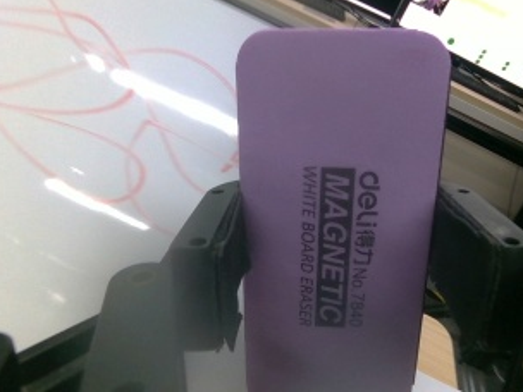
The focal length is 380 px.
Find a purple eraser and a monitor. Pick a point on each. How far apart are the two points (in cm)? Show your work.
Purple eraser: at (344, 88), depth ≈ 8.1 cm
Monitor: at (501, 21), depth ≈ 141.1 cm
Gap across the image ≈ 96.0 cm
Depth gap = 141.1 - 8.1 = 133.0 cm
Total distance = √(gap across the image² + depth gap²) = √(96.0² + 133.0²) = 164.0 cm
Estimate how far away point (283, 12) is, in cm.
134.6
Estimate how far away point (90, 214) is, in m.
0.149
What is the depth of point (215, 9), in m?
0.167
